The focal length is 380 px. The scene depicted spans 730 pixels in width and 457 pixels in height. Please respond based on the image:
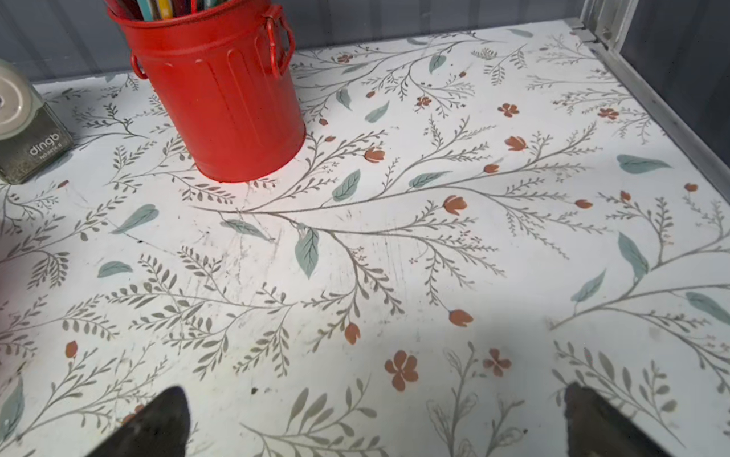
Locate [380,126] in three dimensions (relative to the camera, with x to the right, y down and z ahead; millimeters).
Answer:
(13, -78, 306)

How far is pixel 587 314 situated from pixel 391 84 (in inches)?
9.29

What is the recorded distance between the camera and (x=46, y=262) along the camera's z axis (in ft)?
0.862

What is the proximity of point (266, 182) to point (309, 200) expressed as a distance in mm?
40

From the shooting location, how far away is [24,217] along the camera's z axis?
0.957 feet

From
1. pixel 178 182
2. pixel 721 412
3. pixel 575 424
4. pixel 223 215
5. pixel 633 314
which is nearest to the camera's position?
pixel 575 424

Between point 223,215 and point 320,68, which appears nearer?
point 223,215

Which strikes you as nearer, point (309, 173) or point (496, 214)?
point (496, 214)

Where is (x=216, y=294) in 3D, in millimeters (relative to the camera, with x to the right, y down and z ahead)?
(-86, 35, 233)

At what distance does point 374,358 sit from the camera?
0.199m

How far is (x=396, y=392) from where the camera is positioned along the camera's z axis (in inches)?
7.39

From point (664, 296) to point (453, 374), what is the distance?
0.384 feet

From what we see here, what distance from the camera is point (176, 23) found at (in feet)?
0.647

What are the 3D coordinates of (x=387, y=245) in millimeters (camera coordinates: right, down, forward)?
(14, 9, 238)

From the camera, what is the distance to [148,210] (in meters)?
0.280

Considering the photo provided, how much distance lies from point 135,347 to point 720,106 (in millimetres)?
448

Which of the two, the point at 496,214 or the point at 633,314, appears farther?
the point at 496,214

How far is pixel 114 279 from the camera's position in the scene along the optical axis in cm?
24.8

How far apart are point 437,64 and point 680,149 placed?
0.203m

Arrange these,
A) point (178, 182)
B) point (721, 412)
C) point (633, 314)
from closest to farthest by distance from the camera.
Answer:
1. point (721, 412)
2. point (633, 314)
3. point (178, 182)

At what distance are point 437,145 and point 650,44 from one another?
26.9cm

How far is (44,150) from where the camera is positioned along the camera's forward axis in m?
0.315

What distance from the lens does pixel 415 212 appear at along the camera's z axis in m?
0.250
